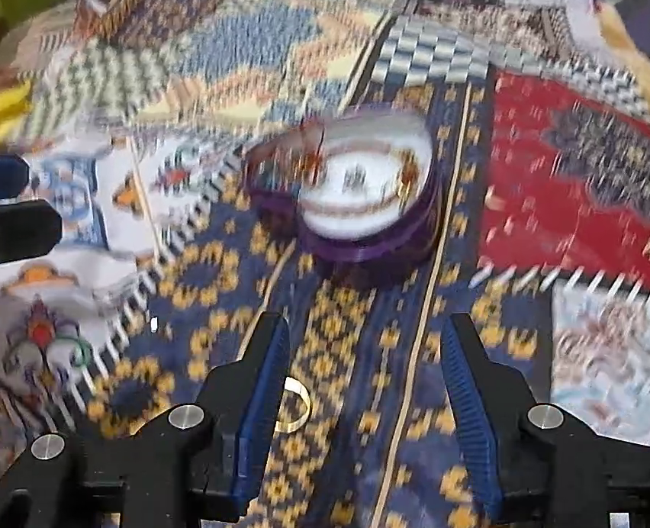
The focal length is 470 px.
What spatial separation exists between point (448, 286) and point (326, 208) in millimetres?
64

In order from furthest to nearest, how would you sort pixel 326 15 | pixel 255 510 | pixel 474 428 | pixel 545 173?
pixel 326 15 > pixel 545 173 > pixel 255 510 > pixel 474 428

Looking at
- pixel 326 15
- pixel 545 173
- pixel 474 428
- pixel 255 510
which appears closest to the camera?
pixel 474 428

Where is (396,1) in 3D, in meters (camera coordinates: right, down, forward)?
(0.092, -0.349, 0.553)

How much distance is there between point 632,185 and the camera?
0.706 feet

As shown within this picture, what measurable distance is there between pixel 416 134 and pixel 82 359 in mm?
203

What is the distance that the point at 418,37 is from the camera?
1.131 feet

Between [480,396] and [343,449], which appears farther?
[343,449]

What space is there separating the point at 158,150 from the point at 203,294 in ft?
0.443

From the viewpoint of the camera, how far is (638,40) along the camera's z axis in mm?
1022

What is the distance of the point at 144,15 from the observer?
20.97 inches

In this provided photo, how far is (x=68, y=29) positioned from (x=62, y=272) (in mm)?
987

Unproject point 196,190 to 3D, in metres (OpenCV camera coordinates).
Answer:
(-0.079, -0.044, 0.280)

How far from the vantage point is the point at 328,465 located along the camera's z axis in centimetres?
16.0

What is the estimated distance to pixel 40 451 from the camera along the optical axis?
6.8 centimetres

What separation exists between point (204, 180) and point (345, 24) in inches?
7.60

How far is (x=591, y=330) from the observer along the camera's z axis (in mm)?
165

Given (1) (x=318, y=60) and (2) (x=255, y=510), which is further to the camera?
(1) (x=318, y=60)

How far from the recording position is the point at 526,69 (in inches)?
13.02

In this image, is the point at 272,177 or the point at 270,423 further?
the point at 272,177

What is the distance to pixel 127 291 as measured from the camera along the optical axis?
23.0 centimetres

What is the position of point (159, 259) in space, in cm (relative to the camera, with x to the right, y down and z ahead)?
(-8.9, -0.1, 24.3)

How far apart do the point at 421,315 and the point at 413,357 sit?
0.82 inches
